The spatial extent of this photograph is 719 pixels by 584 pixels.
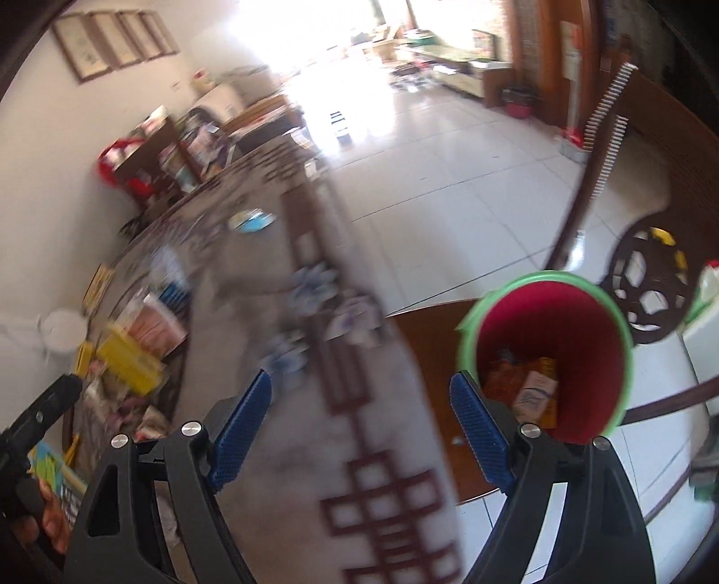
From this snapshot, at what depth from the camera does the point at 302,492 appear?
20.1 cm

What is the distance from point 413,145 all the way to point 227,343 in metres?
1.846

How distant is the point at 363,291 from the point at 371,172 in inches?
61.36

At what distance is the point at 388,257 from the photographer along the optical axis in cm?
124.4

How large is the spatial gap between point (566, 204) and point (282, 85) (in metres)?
3.281

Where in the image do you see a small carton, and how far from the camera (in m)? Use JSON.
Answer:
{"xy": [535, 393], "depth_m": 0.372}

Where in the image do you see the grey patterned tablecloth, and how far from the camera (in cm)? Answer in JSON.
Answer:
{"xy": [270, 449], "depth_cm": 22.8}

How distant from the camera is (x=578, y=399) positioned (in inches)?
12.91

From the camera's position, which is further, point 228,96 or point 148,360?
point 228,96

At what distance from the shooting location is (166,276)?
35.8 cm

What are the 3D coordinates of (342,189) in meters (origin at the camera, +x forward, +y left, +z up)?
(1.601, 0.106, 0.697)

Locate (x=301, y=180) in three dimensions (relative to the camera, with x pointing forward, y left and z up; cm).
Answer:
(42.5, 9.8, 20.6)

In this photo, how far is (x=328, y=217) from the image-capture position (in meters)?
0.361

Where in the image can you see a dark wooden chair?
[647, 287]

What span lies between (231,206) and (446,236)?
1001mm

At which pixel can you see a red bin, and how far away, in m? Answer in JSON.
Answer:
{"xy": [584, 333], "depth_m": 0.313}

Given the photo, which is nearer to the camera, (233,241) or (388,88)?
(233,241)

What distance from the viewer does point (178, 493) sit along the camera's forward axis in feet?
0.145

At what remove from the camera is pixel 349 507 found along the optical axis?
185 millimetres

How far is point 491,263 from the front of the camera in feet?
3.545

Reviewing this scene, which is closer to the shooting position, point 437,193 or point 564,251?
point 564,251
